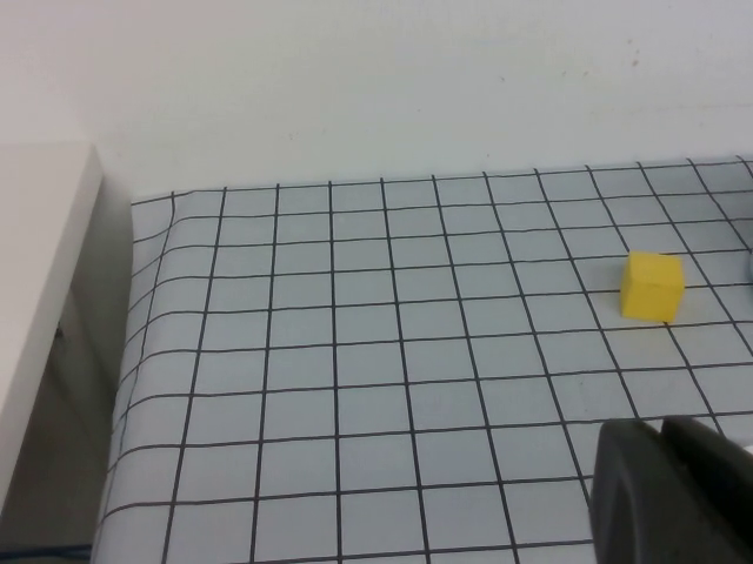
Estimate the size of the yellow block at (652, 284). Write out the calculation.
Real span ≈ 5.5 cm
Edge pixels: (647, 320), (657, 254)
Apparent span = √((657 − 647)² + (320 − 254)²) = 67 px
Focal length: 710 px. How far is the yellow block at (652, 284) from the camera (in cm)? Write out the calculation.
Distance = focal length × real span ÷ apparent span = 710 × 5.5 ÷ 67 = 58.3 cm
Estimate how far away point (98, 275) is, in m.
0.833
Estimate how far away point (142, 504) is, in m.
0.468
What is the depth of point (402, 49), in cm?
68.1
